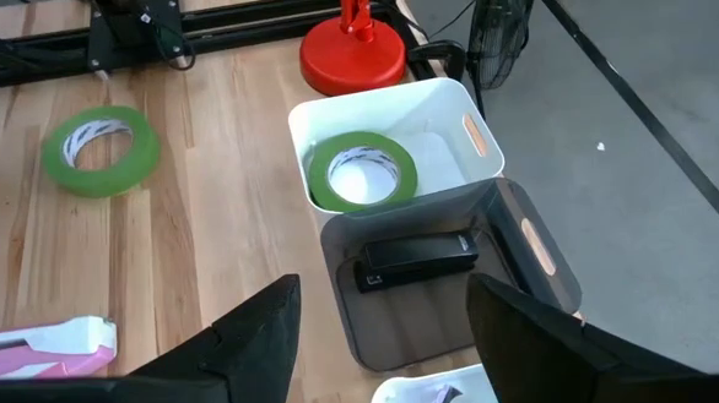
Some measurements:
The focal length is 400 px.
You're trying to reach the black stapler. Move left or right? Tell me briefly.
Hmm, right.
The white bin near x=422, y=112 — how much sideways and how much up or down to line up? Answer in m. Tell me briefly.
Adjust 0.074 m to the right and 0.011 m up.
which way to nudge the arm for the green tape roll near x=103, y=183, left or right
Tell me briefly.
I'm going with left.
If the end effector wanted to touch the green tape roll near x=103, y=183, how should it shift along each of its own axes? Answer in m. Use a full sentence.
Shift 0.290 m to the left, 0.060 m down and 0.333 m forward.
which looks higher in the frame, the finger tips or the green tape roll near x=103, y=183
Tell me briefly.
The green tape roll near x=103, y=183 is higher in the frame.
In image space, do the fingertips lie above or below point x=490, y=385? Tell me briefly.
The fingertips appear above point x=490, y=385 in the camera image.
